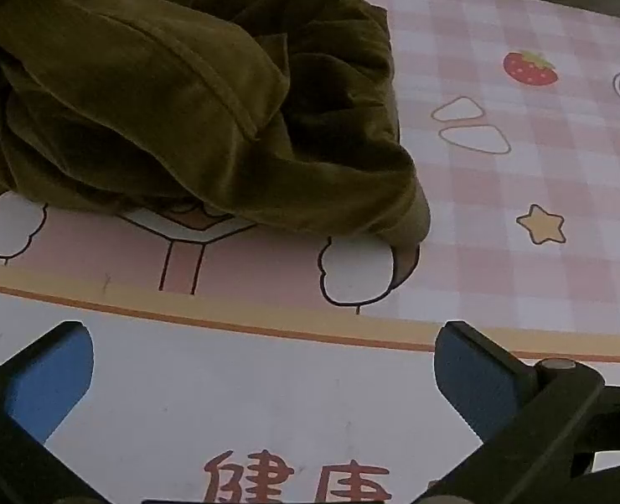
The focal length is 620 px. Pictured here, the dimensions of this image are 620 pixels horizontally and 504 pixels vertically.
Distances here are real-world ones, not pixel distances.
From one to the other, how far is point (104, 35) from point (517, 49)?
0.959 feet

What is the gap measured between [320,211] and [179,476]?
0.361ft

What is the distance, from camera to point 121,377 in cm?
22.9

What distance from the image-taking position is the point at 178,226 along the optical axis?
27.7 cm

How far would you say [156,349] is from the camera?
23.8 cm

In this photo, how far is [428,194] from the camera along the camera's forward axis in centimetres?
30.1

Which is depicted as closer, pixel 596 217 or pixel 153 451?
pixel 153 451

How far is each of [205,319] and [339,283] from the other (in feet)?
0.19

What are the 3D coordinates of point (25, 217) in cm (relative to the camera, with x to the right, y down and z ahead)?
(-13.4, -1.4, 27.4)

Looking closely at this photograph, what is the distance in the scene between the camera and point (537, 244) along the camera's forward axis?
285 mm

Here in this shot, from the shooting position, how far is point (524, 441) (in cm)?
6.9

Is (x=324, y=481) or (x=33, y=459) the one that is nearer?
(x=33, y=459)

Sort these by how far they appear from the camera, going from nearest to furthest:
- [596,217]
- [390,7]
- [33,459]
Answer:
[33,459], [596,217], [390,7]

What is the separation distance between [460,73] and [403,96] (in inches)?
1.94

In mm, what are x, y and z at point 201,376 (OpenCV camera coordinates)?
(-40, 48, 232)

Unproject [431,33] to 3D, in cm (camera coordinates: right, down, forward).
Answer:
(8.3, -14.4, 39.7)

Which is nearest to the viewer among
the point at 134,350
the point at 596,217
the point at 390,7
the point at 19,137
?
the point at 134,350

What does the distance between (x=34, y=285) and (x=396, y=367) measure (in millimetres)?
154

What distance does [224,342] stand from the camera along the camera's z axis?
0.24 m

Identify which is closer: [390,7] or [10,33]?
[10,33]

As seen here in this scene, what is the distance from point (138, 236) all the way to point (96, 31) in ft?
0.33

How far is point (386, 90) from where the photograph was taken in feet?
0.92

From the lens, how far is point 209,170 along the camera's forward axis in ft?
0.74
